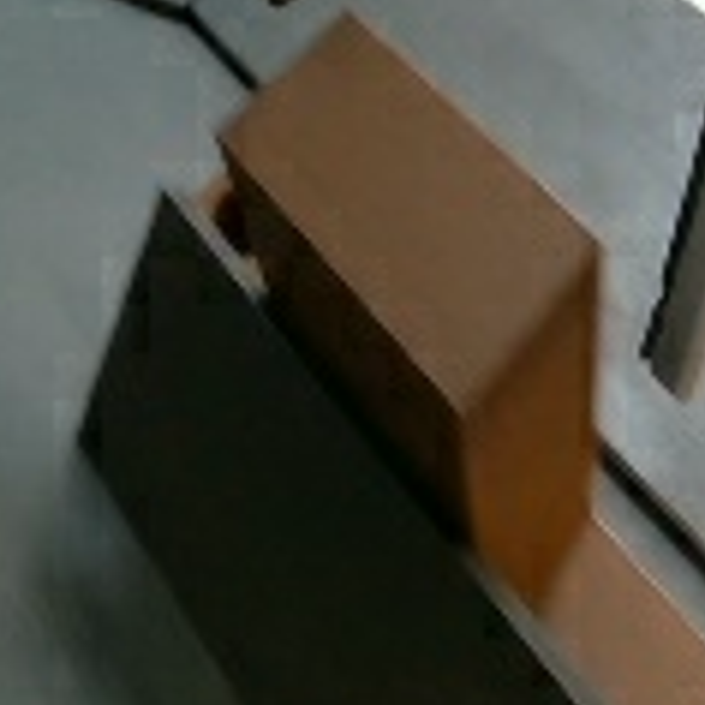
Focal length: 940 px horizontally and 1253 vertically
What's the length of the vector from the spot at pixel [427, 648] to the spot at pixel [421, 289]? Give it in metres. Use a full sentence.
The estimated distance from the spot at pixel [421, 289] to the spot at pixel [427, 648] is 0.047 metres.
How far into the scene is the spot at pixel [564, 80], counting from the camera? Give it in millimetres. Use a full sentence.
Seen from the camera, the spot at pixel [564, 80] lies at a depth of 473 millimetres.
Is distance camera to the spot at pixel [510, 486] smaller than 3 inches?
no
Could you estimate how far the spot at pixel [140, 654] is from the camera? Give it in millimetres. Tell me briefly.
The depth of the spot at pixel [140, 654] is 177 millimetres.
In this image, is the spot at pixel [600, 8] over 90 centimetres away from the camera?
no
